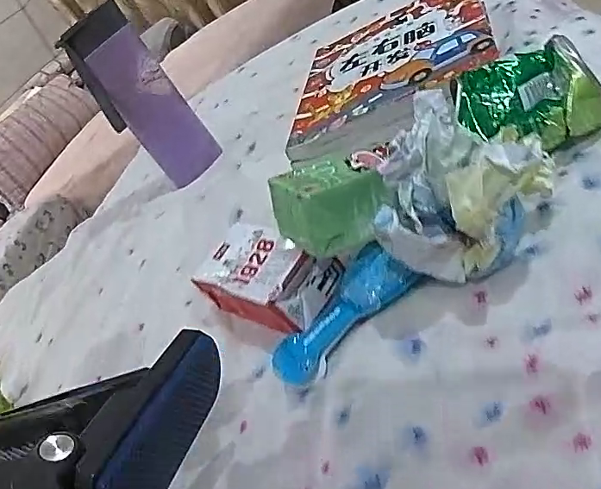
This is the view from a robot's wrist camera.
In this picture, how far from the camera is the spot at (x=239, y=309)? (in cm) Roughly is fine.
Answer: 30 cm
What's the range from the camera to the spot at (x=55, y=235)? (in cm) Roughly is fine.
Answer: 177 cm
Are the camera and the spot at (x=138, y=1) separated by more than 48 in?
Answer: yes
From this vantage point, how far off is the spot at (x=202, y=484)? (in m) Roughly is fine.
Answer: 0.24 m
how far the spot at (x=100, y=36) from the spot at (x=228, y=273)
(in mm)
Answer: 285 mm
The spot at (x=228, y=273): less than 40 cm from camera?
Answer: yes
